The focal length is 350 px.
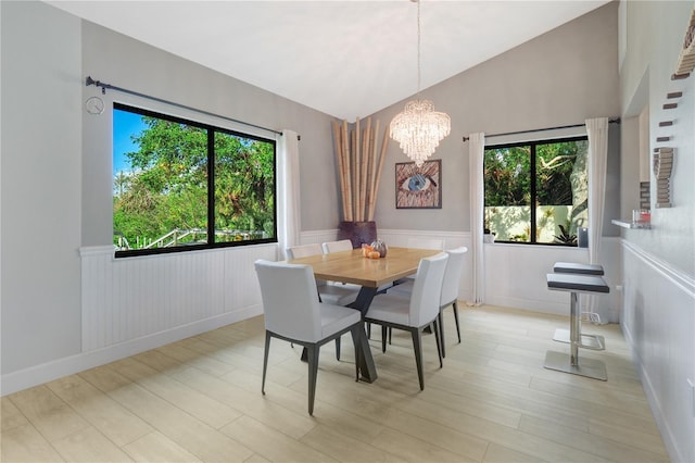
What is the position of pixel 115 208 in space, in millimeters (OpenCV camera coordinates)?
(-1943, -196, 2920)

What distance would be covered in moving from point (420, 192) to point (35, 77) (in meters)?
4.11

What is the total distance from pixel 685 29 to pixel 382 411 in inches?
91.2

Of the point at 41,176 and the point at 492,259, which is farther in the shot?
the point at 492,259

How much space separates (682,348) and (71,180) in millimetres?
3761

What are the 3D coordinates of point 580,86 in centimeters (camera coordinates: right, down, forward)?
(258, -161, 386)

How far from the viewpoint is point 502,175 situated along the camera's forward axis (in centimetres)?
444

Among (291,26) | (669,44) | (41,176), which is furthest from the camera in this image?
(291,26)

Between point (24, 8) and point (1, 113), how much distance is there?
29.6 inches

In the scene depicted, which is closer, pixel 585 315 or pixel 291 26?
pixel 291 26

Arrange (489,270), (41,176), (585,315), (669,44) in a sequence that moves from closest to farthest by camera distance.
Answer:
(669,44)
(41,176)
(585,315)
(489,270)

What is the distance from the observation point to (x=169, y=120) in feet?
10.7

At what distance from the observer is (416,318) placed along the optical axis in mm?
2324

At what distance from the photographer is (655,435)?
1834 mm

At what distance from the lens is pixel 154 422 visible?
78.0 inches

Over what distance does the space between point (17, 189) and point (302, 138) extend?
295 centimetres

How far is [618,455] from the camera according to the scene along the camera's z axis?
1680 millimetres

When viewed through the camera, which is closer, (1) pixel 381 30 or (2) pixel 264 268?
(2) pixel 264 268

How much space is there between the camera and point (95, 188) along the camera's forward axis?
2.72m

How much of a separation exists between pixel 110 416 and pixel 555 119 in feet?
16.0

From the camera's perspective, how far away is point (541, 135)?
13.4 ft

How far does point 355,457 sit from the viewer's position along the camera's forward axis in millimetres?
1684

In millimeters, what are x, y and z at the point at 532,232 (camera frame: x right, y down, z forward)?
(2261, 7, 4254)
